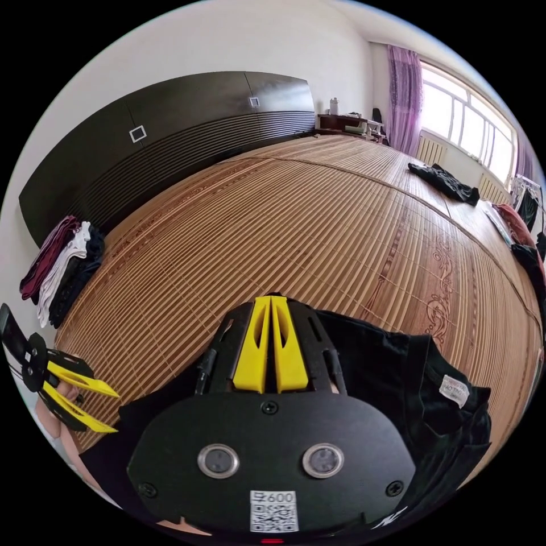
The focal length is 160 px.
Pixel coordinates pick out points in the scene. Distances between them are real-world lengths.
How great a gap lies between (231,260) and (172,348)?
0.704 feet

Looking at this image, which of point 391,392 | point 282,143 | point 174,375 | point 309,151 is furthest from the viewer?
point 282,143

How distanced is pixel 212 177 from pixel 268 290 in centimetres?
70.0

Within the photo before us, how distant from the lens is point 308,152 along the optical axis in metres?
0.747

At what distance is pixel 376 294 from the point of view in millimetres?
249

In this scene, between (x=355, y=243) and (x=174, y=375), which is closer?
(x=174, y=375)

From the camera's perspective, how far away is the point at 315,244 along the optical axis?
33.0 cm

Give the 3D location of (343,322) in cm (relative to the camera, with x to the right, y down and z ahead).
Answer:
(11.2, 6.6, 22.3)

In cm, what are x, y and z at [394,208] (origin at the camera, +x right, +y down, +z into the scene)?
(37.7, -21.4, 36.9)

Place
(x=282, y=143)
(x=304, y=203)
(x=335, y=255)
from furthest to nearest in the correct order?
1. (x=282, y=143)
2. (x=304, y=203)
3. (x=335, y=255)

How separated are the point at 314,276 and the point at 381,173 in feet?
2.234

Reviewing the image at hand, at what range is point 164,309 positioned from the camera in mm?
289

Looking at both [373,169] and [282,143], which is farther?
[282,143]

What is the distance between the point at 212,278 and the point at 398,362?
0.360 metres

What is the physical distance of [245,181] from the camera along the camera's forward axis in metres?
0.552

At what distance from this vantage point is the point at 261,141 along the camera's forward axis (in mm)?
1178

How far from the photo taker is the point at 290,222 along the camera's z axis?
379mm

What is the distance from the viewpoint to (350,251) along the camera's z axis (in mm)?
308

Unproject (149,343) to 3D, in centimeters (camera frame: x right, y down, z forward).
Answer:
(-24.1, 12.8, 25.1)

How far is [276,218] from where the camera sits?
1.289 ft

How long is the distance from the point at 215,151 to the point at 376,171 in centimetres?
115.0

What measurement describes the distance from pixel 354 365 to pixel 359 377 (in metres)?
0.020

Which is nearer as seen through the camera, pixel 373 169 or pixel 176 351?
pixel 176 351
